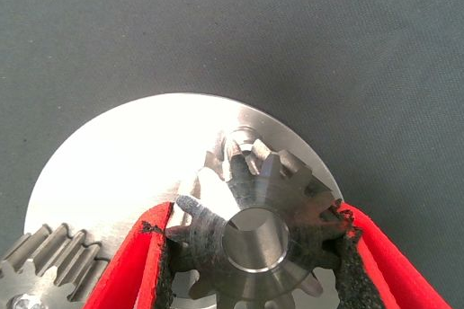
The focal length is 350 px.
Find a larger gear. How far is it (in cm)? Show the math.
Position in the image: (262, 225)
Opposite edges: (214, 293), (306, 166)
Size in the image = sqrt((306 - 214)**2 + (293 - 166)**2) = 157 px
Real size ~ 3.7 cm
Distance = focal length * real size / size in the image = 350 * 3.7 / 157 = 8.2 cm
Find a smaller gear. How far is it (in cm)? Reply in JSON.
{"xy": [31, 292], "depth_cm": 11.6}
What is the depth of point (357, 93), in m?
0.140
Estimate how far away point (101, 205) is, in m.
0.138
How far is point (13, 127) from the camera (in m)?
0.137
